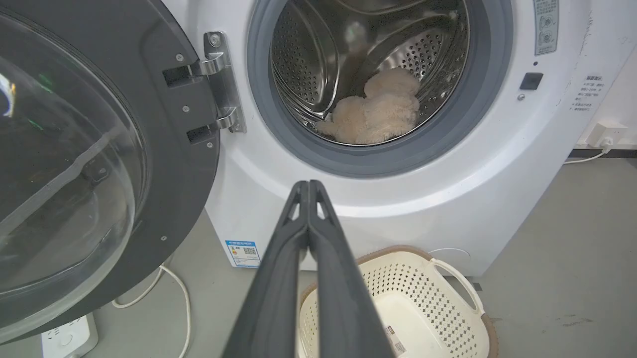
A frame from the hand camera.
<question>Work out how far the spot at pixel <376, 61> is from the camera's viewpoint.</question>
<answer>Its depth is about 65.1 centimetres.</answer>
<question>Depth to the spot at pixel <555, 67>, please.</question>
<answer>It's roughly 28.5 centimetres from the lens.</answer>
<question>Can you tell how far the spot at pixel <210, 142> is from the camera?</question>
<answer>The camera is 32.6 centimetres from the spot at pixel <210, 142>.</answer>
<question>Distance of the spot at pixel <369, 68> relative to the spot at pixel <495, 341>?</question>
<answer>Around 63.5 centimetres.</answer>
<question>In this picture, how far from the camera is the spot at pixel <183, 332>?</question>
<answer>It's roughly 52.3 centimetres from the lens.</answer>
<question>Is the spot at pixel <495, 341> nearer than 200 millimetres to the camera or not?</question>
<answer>no</answer>
